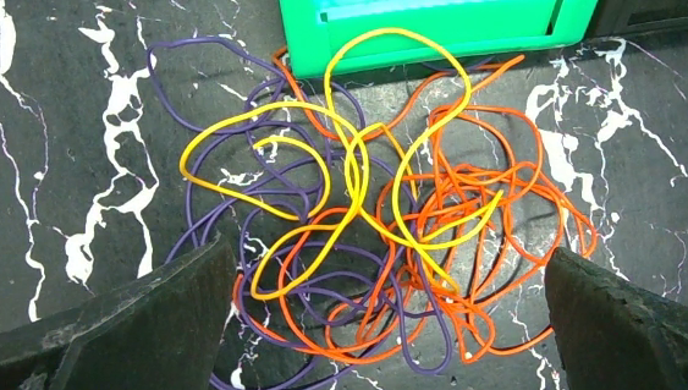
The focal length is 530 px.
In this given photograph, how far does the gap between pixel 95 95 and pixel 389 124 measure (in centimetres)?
12.4

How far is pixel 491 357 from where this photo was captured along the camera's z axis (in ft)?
0.81

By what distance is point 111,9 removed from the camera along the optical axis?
23.0 cm

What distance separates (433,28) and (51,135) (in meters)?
0.16

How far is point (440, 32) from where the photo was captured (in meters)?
0.20

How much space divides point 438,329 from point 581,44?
15.1 cm

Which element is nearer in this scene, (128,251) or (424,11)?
(424,11)

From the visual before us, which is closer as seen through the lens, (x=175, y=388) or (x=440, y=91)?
(x=175, y=388)

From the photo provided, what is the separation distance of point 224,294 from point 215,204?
9.3 cm

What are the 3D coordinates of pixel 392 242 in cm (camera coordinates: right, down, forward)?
(2.1, 1.9, 21.6)

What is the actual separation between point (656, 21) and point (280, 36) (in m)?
0.16

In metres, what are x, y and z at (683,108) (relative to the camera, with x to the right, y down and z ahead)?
(0.168, -0.043, 0.245)

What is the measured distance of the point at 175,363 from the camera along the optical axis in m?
0.12

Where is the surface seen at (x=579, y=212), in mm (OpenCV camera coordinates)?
(108, 8, 233)

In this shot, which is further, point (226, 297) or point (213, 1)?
point (213, 1)

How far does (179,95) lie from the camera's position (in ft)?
0.77

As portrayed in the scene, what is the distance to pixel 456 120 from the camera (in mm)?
240

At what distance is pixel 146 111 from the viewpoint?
0.23 metres

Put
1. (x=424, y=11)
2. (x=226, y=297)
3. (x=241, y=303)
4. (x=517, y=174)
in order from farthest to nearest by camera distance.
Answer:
1. (x=517, y=174)
2. (x=241, y=303)
3. (x=424, y=11)
4. (x=226, y=297)

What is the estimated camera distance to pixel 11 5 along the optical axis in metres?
0.23

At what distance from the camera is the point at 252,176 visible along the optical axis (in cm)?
23.7

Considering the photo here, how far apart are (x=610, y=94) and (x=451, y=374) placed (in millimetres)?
154

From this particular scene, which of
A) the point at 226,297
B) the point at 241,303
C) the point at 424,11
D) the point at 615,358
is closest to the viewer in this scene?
the point at 615,358
